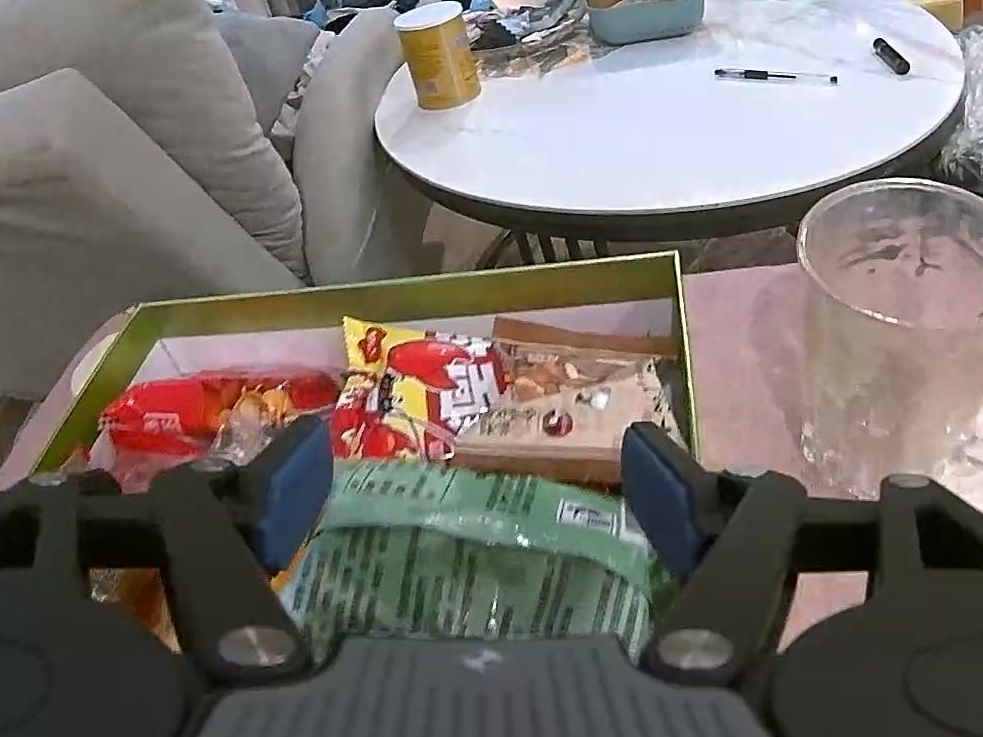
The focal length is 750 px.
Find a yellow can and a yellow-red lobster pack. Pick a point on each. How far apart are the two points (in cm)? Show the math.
Yellow can: at (439, 56), depth ≈ 86.8 cm
Yellow-red lobster pack: at (419, 391), depth ≈ 28.1 cm
Difference across the image ≈ 29.3 cm
Depth difference = 86.8 − 28.1 = 58.7 cm
Distance = √(difference across the image² + depth difference²) = √(29.3² + 58.7²) = 65.6 cm
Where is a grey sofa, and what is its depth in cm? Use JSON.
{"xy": [19, 171], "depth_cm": 43.3}
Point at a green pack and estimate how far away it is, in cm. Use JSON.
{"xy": [469, 561], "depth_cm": 19.2}
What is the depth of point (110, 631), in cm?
5.3
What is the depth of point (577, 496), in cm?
20.9
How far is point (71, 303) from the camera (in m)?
0.61
